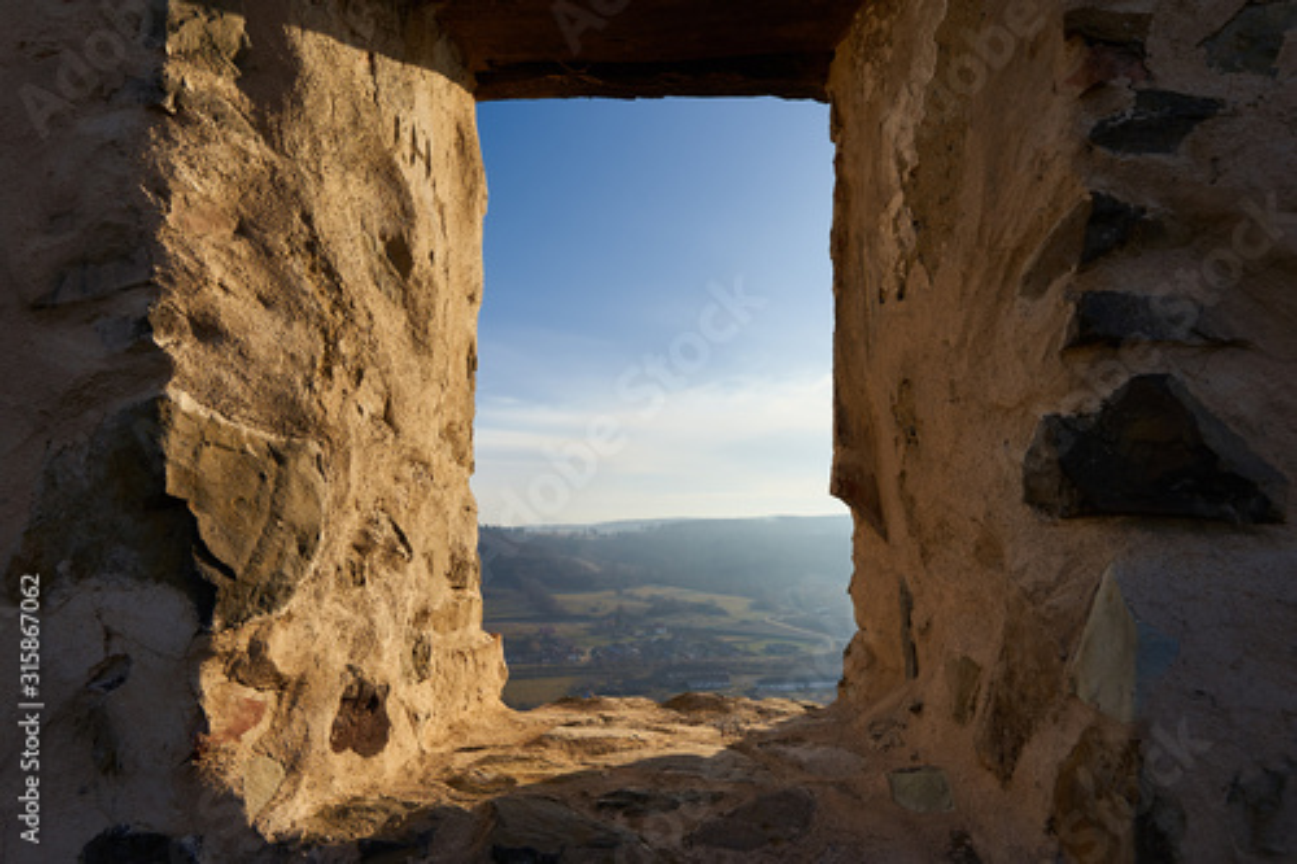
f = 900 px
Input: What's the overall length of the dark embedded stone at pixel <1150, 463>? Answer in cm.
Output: 29.6
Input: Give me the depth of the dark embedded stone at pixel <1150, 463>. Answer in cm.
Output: 102.9
